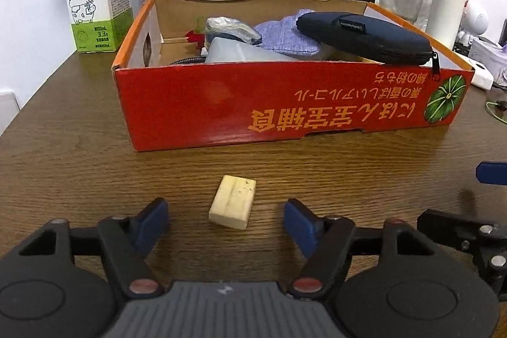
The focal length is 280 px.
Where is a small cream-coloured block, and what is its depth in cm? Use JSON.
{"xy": [233, 202], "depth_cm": 15.9}
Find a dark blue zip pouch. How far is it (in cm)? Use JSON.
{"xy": [364, 36], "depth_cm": 17.9}
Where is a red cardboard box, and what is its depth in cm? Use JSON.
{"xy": [278, 113], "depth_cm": 19.6}
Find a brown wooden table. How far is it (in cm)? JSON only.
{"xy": [79, 147], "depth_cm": 21.3}
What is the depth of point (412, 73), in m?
0.183
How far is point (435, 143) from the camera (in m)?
0.217
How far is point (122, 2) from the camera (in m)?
0.356
